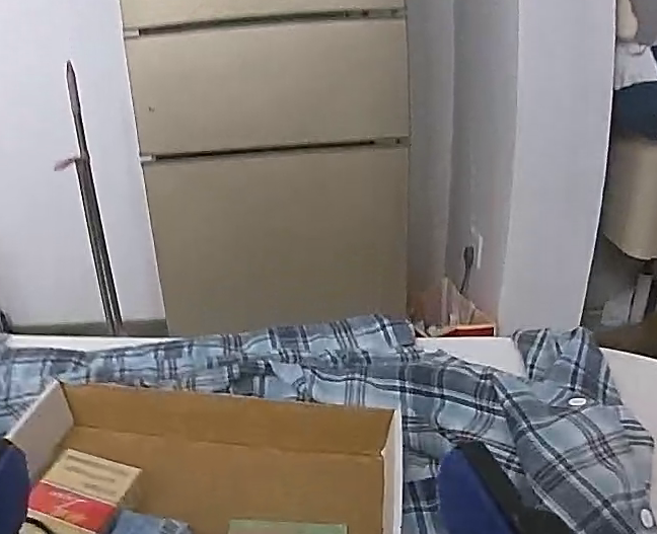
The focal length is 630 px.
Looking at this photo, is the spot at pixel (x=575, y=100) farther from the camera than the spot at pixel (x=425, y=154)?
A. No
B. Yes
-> A
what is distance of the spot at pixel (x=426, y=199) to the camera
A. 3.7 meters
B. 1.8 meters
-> B
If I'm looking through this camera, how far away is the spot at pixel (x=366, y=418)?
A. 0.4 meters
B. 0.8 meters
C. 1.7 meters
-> A
